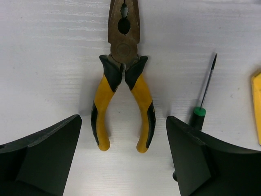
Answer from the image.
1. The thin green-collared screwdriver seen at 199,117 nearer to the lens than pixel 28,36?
nope
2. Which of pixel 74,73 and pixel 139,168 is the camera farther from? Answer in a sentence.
Given pixel 74,73 and pixel 139,168, the farther one from the lens is pixel 139,168.
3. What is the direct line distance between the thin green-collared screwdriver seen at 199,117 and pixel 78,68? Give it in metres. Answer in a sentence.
The thin green-collared screwdriver seen at 199,117 and pixel 78,68 sit about 0.110 meters from each other.
